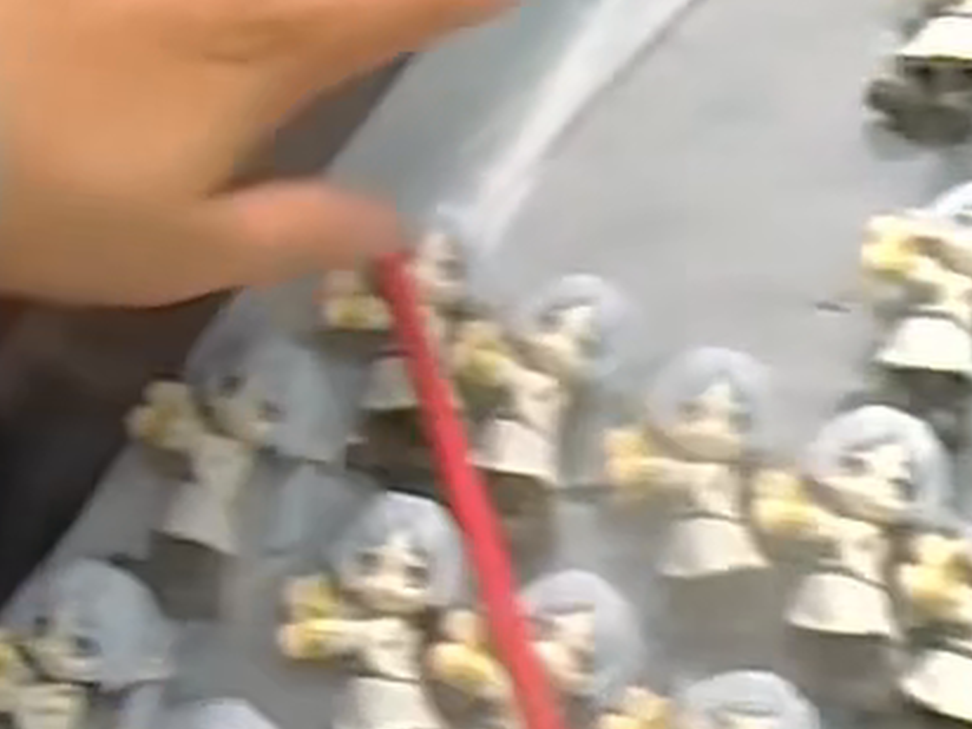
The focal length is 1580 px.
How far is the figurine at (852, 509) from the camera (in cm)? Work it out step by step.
Edges: (860, 406), (860, 640)
True span: about 5.0 cm
Apparent span = 640 - 406 = 234 px
Depth = focal length * true span / apparent span = 1580 * 5.0 / 234 = 33.8 cm
